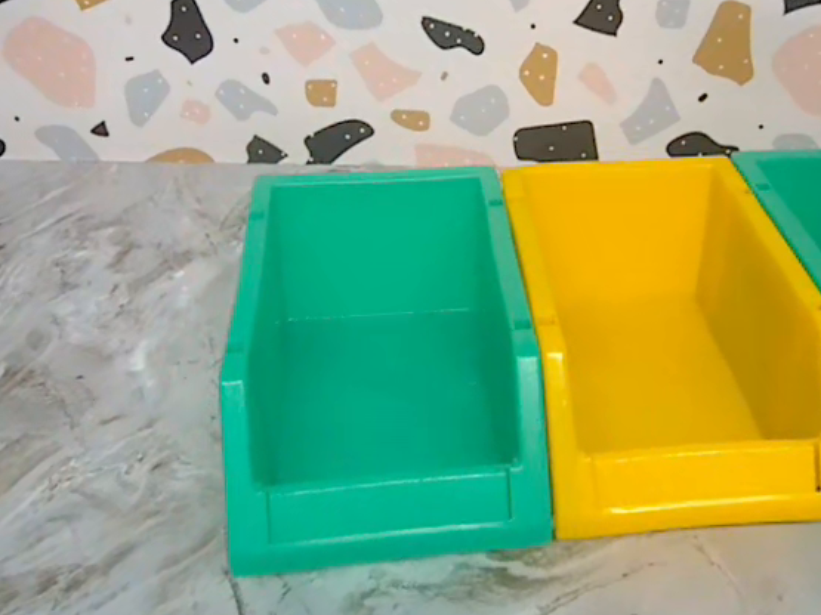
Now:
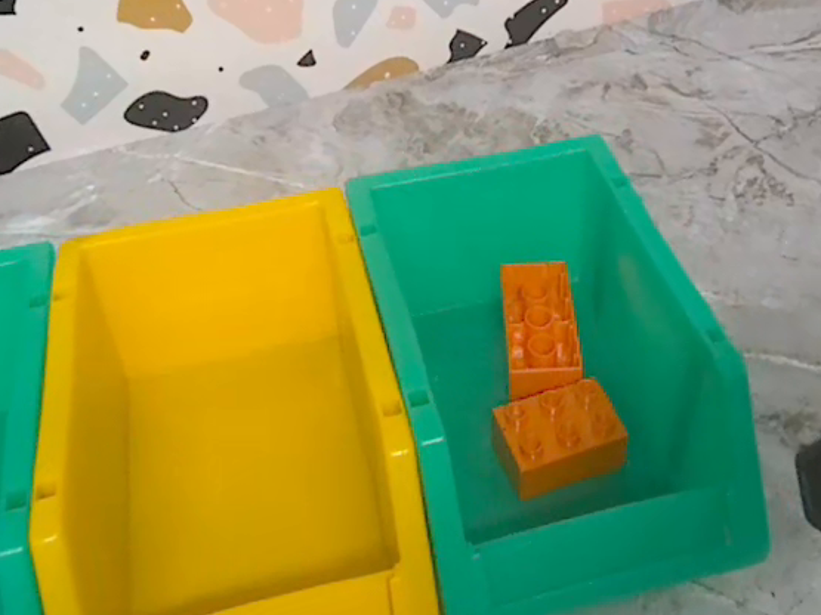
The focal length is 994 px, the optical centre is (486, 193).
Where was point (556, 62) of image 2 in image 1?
out of view
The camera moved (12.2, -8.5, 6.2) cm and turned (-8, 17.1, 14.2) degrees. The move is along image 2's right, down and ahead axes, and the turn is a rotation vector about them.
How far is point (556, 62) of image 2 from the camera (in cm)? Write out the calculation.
Same point in image 1: out of view, so can't triangulate
Estimated depth: about 64.7 cm
